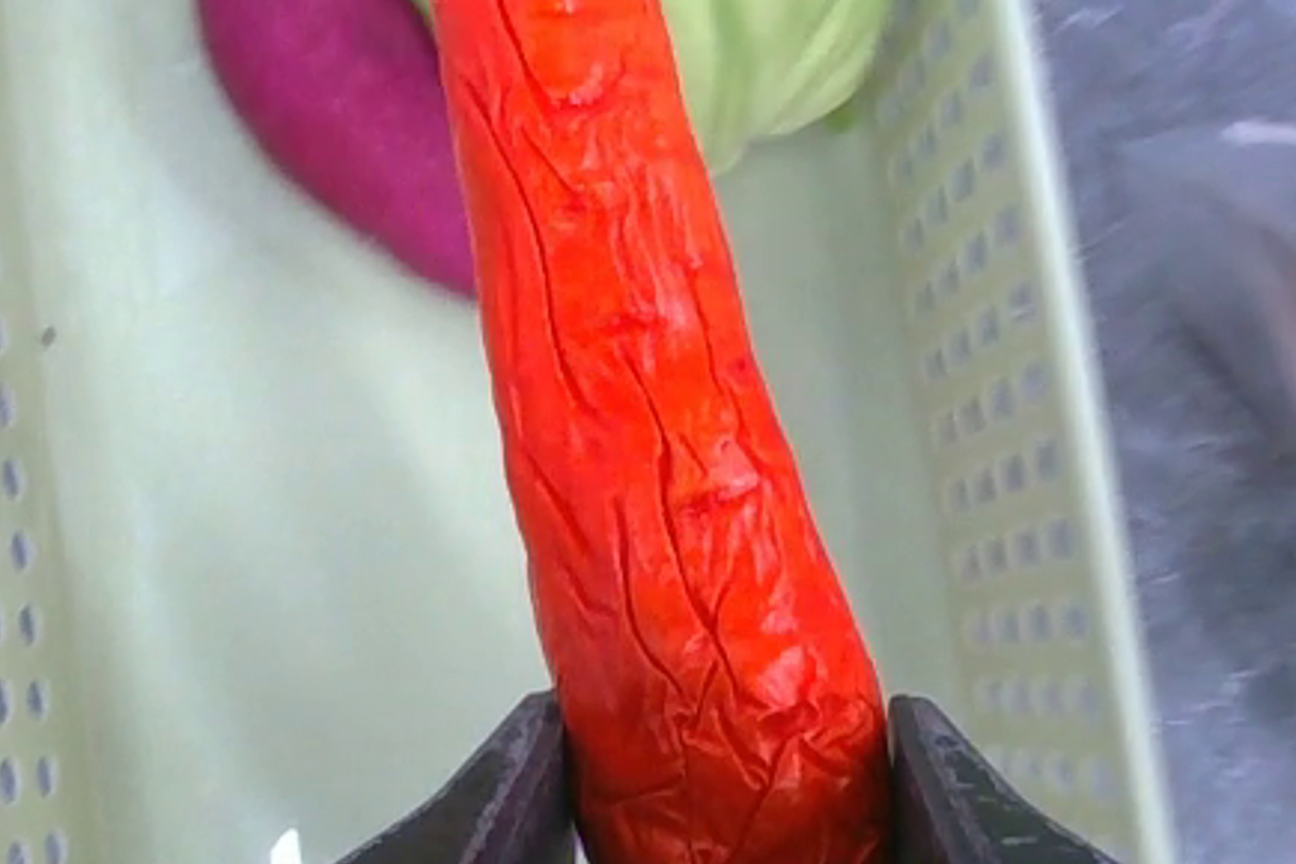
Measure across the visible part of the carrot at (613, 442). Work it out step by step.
Real span ≈ 2.7 cm
Edge pixels: (504, 465), (772, 409)
Span in pixels = √((772 - 504)² + (465 - 409)²) = 274 px
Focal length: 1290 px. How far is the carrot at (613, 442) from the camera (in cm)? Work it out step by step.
Distance = focal length · real span / span in pixels = 1290 · 2.7 / 274 = 12.7 cm
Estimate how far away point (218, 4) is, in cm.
25.0
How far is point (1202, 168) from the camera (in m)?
0.325
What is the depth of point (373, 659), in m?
0.282
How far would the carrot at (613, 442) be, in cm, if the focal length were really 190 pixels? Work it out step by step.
Distance = focal length · real span / span in pixels = 190 · 2.7 / 274 = 1.9 cm
